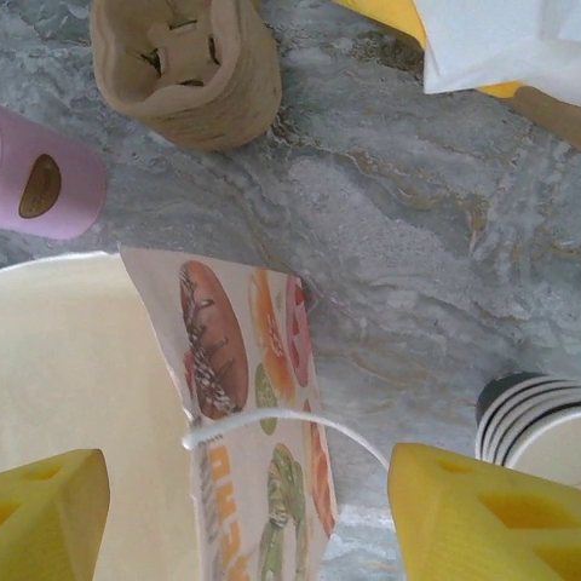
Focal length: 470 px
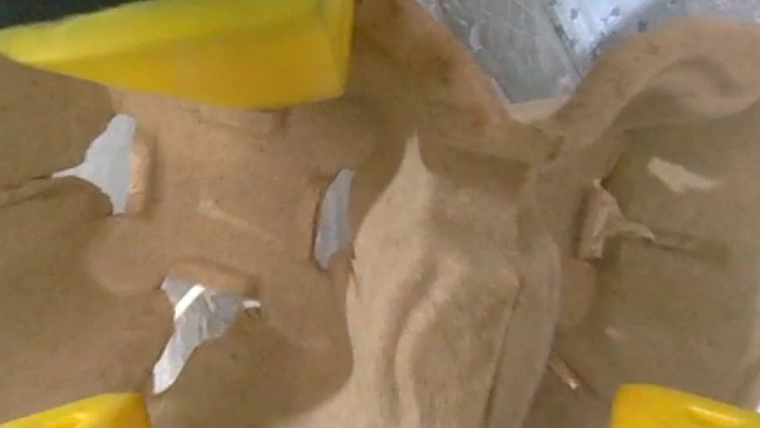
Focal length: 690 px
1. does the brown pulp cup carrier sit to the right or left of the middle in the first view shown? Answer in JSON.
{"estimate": "left"}
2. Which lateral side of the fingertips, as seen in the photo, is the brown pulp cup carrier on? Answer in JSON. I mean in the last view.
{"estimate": "right"}
